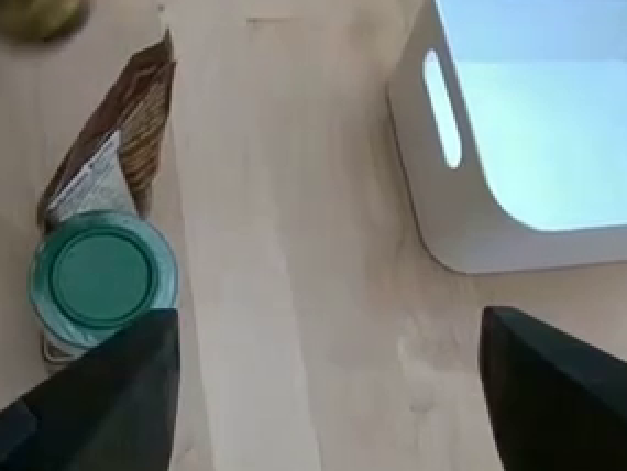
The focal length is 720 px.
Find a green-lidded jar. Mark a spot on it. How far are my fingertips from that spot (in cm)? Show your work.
Where the fingertips would meet: pixel (328, 334), depth ≈ 10.9 cm
Green-lidded jar: pixel (106, 263), depth ≈ 21.7 cm
Ahead = object depth - fingertip depth = 21.7 - 10.9 = 10.8 cm
Right of the fingertips ≈ -5.7 cm
Down from the fingertips ≈ -0.3 cm
Straight-line distance = √(ahead² + right² + down²) = √(10.8² + (-5.7)² + (-0.3)²) = 12.2 cm
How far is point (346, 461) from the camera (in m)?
0.313
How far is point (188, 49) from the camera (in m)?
0.378
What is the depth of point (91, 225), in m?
0.221
